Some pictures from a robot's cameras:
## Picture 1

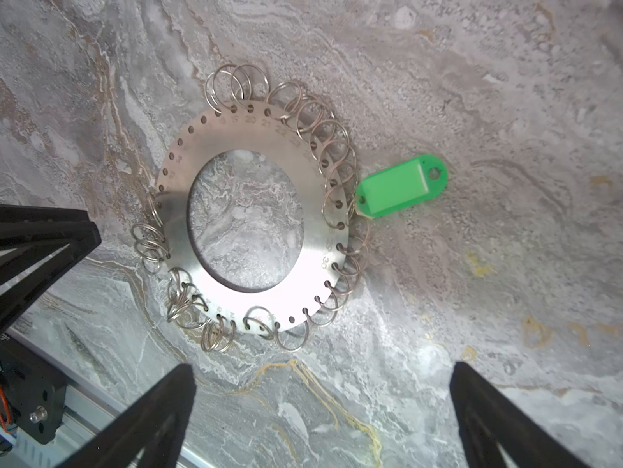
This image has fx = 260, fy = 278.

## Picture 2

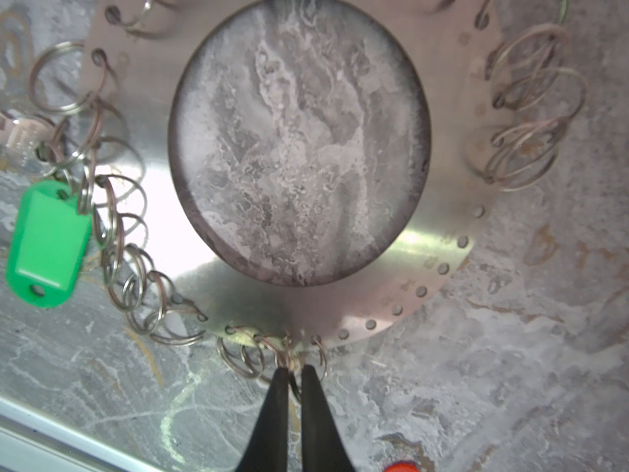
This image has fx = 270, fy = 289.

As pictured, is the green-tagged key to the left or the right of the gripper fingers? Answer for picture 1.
right
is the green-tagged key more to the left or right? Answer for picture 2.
left
